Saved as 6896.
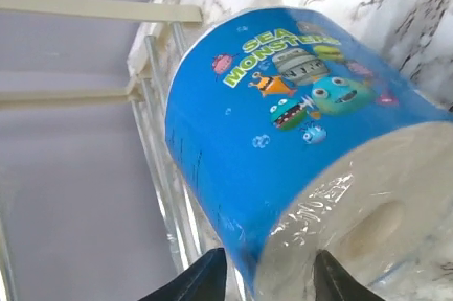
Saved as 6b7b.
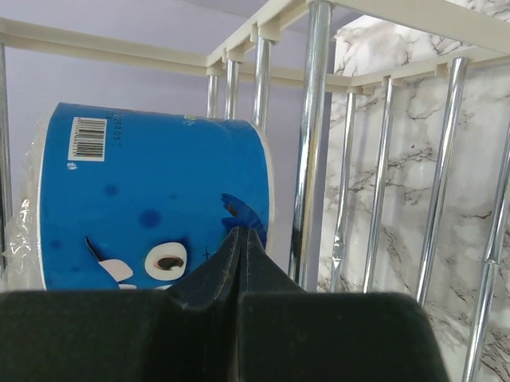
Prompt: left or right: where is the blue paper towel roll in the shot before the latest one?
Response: Right.

